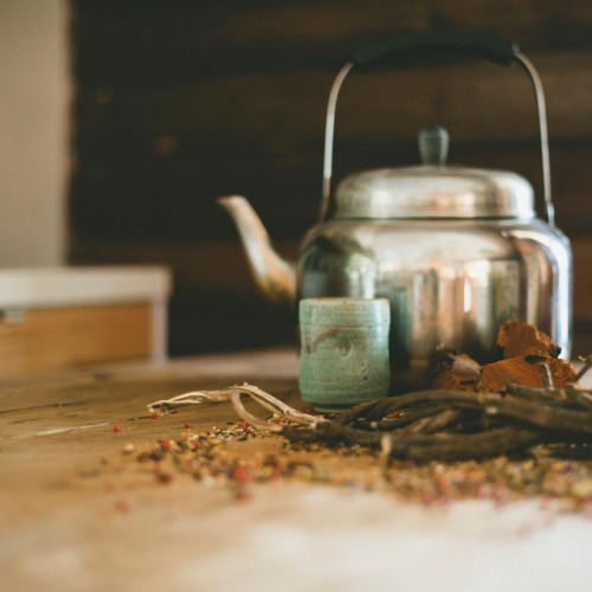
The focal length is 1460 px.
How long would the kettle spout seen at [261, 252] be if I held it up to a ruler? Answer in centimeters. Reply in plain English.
The object referred to as the kettle spout seen at [261, 252] is roughly 10.4 centimeters long.
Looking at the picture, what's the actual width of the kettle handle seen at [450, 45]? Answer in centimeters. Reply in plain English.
The kettle handle seen at [450, 45] has a width of 18.3 centimeters.
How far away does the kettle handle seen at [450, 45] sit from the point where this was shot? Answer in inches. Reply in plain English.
Measured from the camera, the kettle handle seen at [450, 45] is 47.8 inches away.
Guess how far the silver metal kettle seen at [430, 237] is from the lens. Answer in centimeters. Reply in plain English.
Looking through the camera, the silver metal kettle seen at [430, 237] is about 111.5 centimeters away.
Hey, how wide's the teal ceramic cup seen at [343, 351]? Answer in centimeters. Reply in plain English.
From the image, the width of the teal ceramic cup seen at [343, 351] is estimated at 6.2 centimeters.
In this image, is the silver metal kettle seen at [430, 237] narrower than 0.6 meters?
yep
